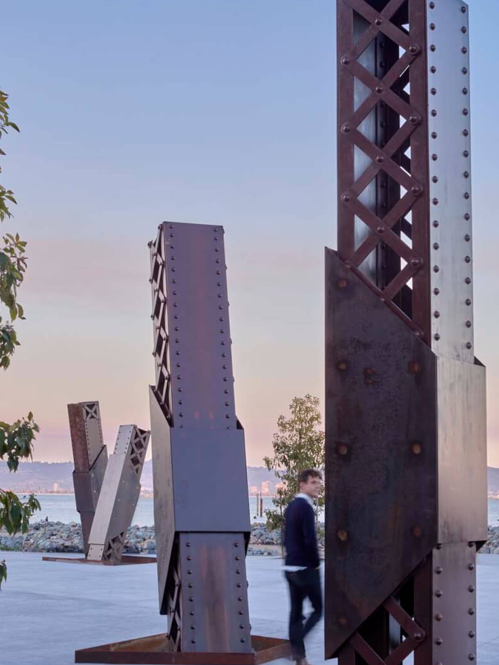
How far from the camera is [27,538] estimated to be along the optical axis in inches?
1192

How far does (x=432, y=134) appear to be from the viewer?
5.23 metres

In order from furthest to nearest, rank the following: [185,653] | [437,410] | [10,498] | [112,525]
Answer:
[112,525] > [185,653] > [10,498] > [437,410]

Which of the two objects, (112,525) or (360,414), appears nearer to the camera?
(360,414)

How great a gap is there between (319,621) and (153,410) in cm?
282

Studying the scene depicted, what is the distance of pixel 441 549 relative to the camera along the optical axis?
5122 mm

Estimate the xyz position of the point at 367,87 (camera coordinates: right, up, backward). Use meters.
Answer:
(0.65, 1.36, -5.45)

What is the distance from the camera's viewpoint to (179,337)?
31.1ft

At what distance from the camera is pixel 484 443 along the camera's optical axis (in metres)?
5.58

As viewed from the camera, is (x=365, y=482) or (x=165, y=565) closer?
(x=365, y=482)

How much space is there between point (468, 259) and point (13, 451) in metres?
2.92

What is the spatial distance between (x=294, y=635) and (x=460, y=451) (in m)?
4.06

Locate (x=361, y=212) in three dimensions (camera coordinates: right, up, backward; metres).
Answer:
(0.61, 0.65, -5.33)

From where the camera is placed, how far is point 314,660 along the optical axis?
916cm

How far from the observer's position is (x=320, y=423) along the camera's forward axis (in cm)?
2803

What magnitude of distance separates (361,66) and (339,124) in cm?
36

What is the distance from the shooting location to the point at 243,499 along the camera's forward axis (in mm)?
9426

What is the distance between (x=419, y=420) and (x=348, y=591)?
950 millimetres

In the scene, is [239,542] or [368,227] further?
[239,542]

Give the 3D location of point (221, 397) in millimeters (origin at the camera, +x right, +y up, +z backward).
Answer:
(-272, -641, -9572)

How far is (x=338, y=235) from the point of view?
5.37 m

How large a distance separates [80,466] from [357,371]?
1963 cm

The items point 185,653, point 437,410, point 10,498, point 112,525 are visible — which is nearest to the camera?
point 437,410
